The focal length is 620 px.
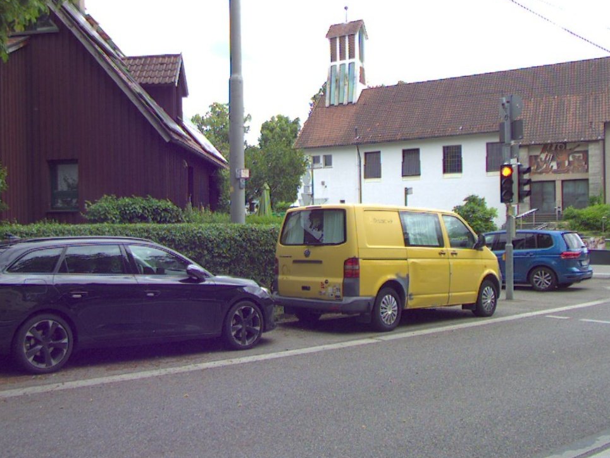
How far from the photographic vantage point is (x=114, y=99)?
53.0 ft

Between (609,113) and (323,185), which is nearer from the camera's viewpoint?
(609,113)

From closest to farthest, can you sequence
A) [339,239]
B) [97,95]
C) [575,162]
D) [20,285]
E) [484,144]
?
[20,285], [339,239], [97,95], [575,162], [484,144]

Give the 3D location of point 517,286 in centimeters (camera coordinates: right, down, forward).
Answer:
(547, 145, 1750)

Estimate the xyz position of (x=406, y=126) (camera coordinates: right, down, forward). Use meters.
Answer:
(8.21, -8.18, 53.69)

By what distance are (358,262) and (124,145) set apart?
8.91 m

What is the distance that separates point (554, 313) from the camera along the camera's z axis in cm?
1194

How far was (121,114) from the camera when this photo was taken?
16144 mm

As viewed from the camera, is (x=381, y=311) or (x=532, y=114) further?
(x=532, y=114)

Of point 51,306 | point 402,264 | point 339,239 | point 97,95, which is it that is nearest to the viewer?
point 51,306

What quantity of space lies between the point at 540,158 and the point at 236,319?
44793mm

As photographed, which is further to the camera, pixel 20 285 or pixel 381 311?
pixel 381 311

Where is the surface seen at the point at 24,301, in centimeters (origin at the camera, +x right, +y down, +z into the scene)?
(-297, 75, 624)

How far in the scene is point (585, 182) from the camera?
4679 centimetres

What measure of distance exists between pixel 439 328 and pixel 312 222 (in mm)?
2638

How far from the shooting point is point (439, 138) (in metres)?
53.0

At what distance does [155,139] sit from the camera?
1611 centimetres

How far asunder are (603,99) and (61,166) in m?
42.1

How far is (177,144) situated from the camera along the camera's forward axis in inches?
685

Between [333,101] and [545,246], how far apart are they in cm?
4480

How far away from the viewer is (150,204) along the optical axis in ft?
50.9

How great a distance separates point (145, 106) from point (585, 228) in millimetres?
30774

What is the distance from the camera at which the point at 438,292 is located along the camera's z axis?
11151 mm
